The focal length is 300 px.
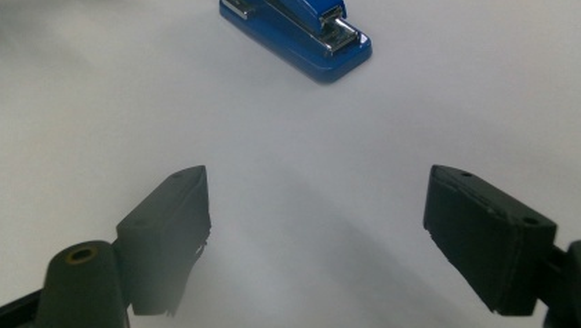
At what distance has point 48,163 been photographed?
184 mm

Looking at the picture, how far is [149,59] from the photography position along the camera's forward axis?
0.227 meters

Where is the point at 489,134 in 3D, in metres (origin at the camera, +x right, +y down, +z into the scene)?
(0.110, -0.016, 0.166)

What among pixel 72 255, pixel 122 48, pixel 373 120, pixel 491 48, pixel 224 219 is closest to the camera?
pixel 72 255

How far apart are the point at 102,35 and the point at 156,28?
4.7 cm

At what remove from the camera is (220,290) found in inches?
5.40

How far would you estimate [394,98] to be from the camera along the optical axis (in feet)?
0.609

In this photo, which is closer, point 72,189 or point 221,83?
point 72,189

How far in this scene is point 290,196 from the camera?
15.8 centimetres

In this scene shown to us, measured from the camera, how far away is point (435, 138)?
0.168 m

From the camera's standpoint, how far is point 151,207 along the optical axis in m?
0.071

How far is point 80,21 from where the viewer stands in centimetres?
26.3

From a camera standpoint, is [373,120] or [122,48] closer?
[373,120]

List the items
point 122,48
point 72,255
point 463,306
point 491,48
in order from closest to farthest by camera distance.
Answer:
point 72,255 < point 463,306 < point 491,48 < point 122,48

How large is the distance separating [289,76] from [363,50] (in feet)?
0.171

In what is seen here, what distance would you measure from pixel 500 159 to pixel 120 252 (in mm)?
176

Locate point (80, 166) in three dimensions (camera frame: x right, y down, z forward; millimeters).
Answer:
(-128, 1, 181)

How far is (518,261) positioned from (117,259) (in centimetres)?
8.6

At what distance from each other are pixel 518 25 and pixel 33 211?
1.087ft

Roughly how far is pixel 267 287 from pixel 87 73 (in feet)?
0.690

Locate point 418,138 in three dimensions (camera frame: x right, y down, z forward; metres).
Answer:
(0.072, -0.014, 0.169)

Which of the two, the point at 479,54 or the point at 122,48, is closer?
the point at 479,54

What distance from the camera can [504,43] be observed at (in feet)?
0.660
